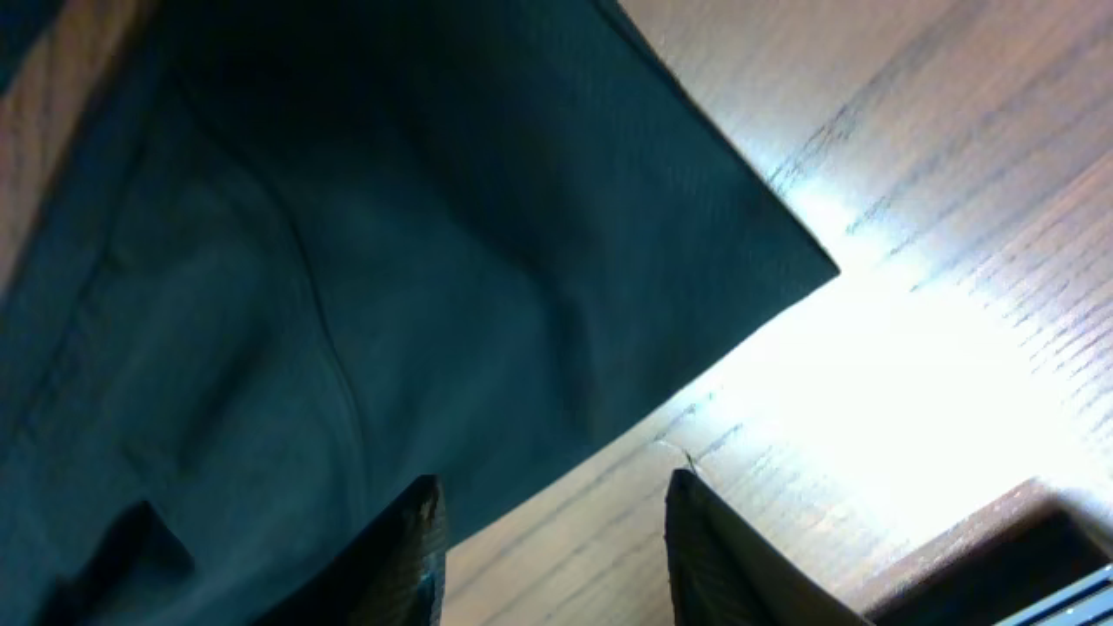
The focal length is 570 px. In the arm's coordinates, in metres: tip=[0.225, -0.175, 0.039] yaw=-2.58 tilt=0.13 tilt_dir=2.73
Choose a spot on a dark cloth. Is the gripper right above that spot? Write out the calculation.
Dark cloth: at (411, 242)
Going straight down, the gripper lands at: (536, 338)
Gap right in the picture ≈ -0.028 m
Gap up in the picture ≈ 0.026 m
Picture right, in the arm's axes = (cos(yaw), sin(yaw)) = (cos(-2.58), sin(-2.58)) = (-0.846, -0.533)
Picture up, in the arm's axes = (-sin(yaw), cos(yaw)) = (0.533, -0.846)
Move = gap right × picture right + gap up × picture up = -0.028 × (-0.846, -0.533) + 0.026 × (0.533, -0.846) = (0.038, -0.007) m
Goal = tip + move = (0.225, -0.175) + (0.038, -0.007) = (0.263, -0.182) m
Distance to move = √(0.038² + (-0.007)²) = 0.039 m
Lined up (within 0.02 m)? 0.039 ≥ 0.02, so no
